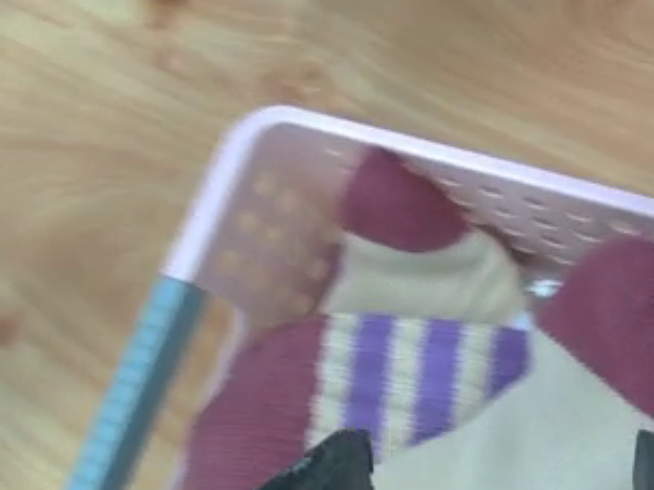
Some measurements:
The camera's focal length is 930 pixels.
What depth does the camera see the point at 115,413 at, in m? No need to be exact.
Its depth is about 0.30 meters.

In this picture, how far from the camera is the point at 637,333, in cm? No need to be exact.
Its depth is about 23 centimeters.

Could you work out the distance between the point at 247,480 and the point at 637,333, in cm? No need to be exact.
Close to 12 centimeters.

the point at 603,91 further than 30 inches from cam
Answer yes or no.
no

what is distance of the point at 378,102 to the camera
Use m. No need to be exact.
Around 0.40 meters.

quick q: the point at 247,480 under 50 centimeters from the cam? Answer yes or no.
yes

